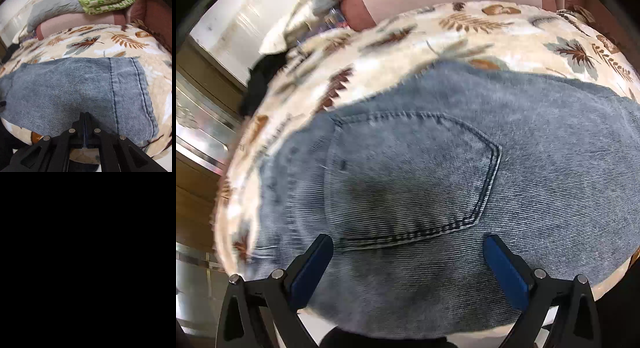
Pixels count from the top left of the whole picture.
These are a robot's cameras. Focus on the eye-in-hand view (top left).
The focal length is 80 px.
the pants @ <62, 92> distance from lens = 5.7 in
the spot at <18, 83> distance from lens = 8.2 in
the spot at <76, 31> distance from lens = 16.9 in
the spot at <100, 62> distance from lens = 6.4 in
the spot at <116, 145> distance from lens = 2.2 in
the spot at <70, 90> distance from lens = 5.6 in
